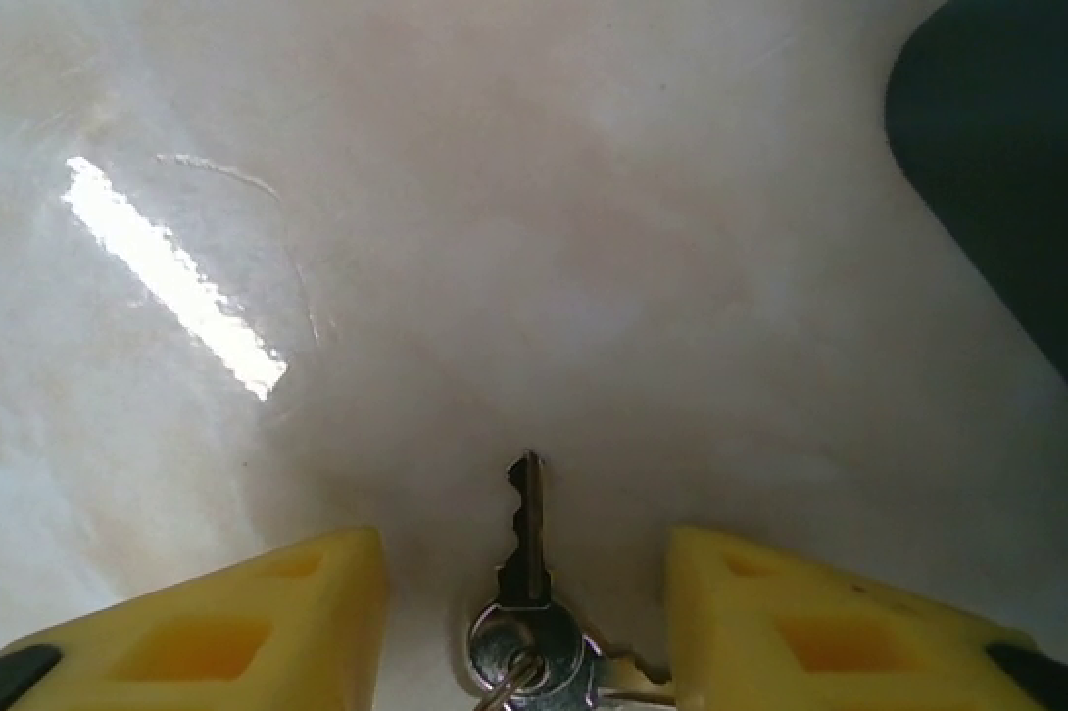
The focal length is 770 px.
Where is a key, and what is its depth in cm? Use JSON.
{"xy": [522, 578], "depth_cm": 9.2}
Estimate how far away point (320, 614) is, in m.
0.071
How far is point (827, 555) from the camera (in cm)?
9.3
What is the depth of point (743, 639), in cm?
6.6
